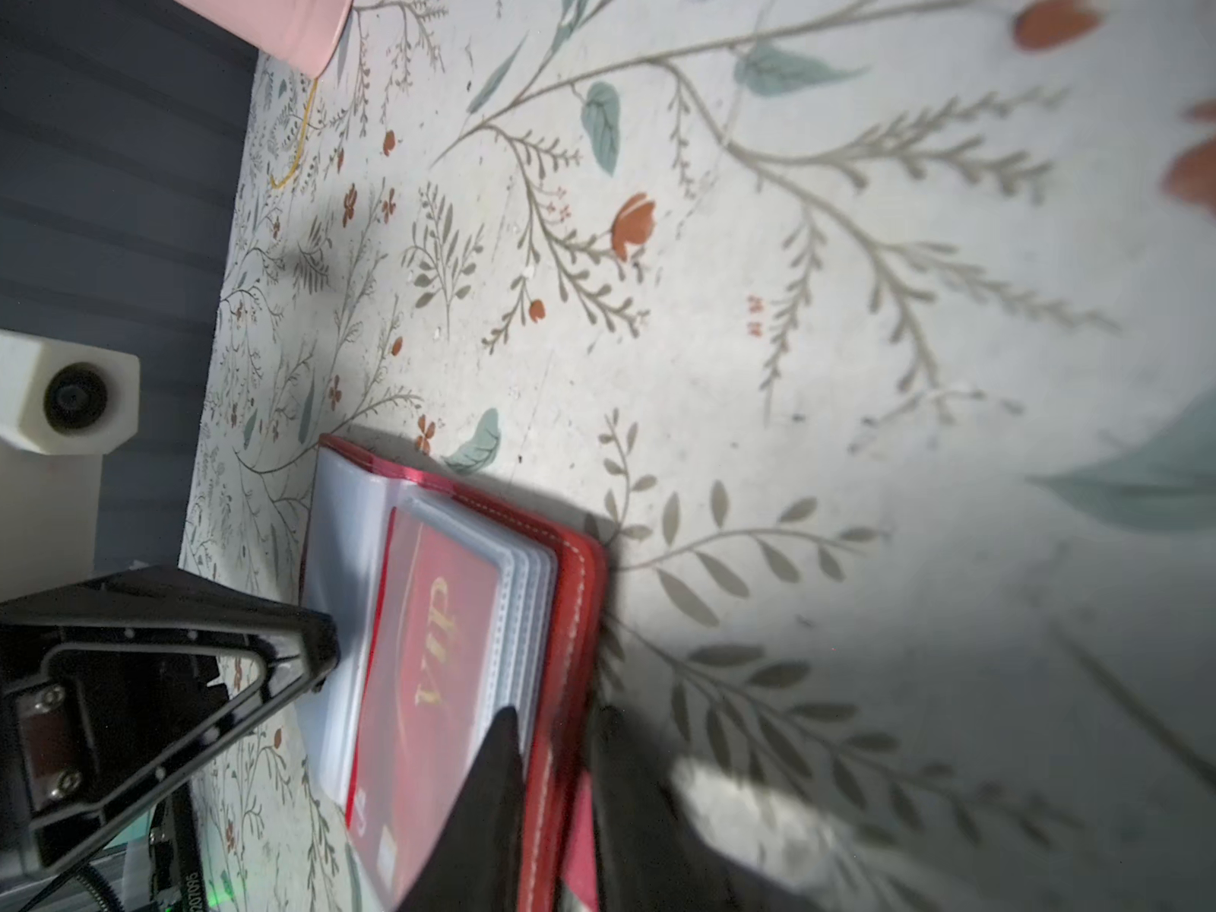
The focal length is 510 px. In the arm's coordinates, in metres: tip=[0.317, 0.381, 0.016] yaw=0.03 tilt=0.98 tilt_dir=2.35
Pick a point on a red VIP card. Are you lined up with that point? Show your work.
Red VIP card: at (437, 603)
Where the gripper would land if lowered straight down: (567, 739)
Error right in the image ≈ -0.026 m
Error up in the image ≈ 0.023 m
Image right, in the arm's axes = (cos(yaw), sin(yaw)) = (cos(0.03), sin(0.03)) = (1.000, 0.030)
Image up, in the arm's axes = (-sin(yaw), cos(yaw)) = (-0.030, 1.000)
Move = error right × image right + error up × image up = -0.026 × (1.000, 0.030) + 0.023 × (-0.030, 1.000) = (-0.027, 0.022) m
New position = tip + move = (0.317, 0.381) + (-0.027, 0.022) = (0.290, 0.403) m
Length of the move = √((-0.027)² + 0.022²) = 0.035 m
Lined up (within 0.02 m)? 0.035 ≥ 0.02, so no
